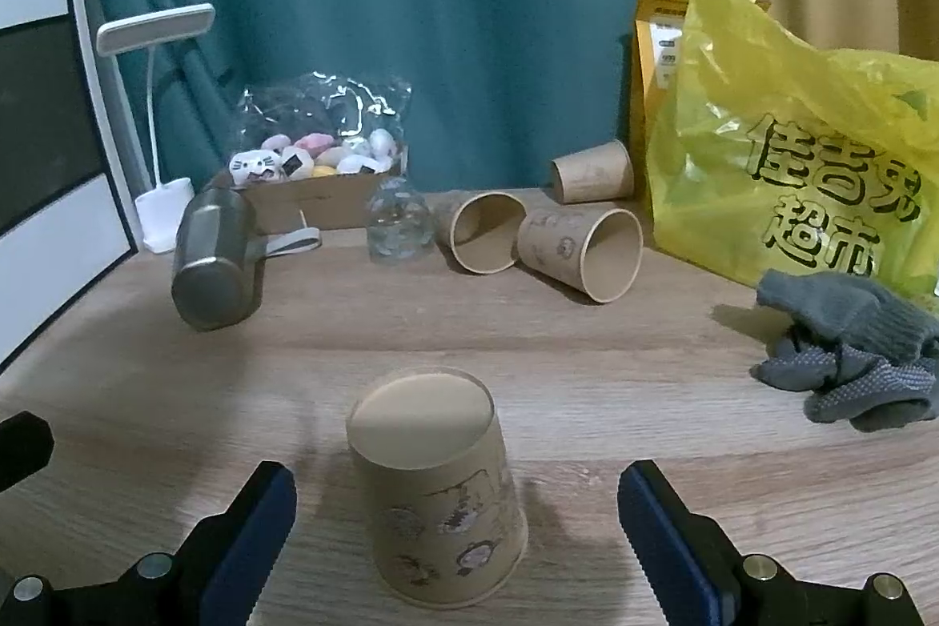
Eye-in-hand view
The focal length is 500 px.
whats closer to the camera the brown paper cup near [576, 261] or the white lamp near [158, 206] brown paper cup
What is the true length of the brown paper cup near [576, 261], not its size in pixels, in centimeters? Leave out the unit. 10
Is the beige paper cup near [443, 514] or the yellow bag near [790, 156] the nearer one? beige paper cup
